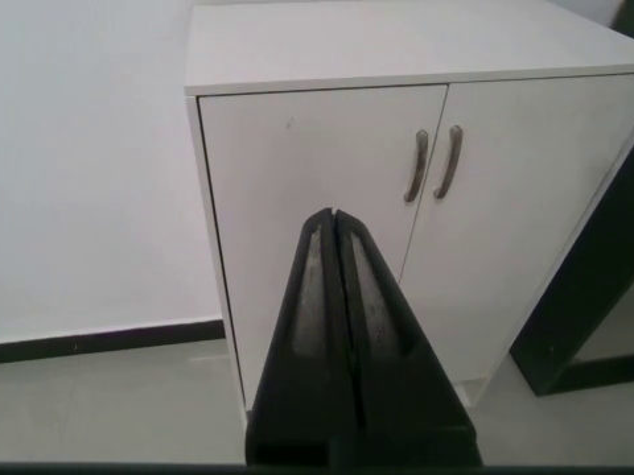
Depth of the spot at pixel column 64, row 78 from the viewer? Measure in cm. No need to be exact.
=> 57 cm.
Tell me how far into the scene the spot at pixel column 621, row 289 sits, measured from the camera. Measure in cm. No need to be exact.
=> 68 cm.
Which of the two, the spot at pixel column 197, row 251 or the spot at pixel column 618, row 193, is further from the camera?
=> The spot at pixel column 197, row 251.
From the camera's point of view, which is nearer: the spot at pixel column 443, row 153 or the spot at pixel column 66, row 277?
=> The spot at pixel column 443, row 153.
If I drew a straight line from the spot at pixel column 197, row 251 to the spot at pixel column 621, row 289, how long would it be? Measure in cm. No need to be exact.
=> 71 cm.
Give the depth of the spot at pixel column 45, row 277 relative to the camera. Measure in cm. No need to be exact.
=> 79 cm.
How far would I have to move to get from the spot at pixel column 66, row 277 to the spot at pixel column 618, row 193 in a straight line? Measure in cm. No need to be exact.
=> 95 cm.
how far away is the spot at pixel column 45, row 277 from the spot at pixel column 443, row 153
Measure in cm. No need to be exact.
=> 74 cm.
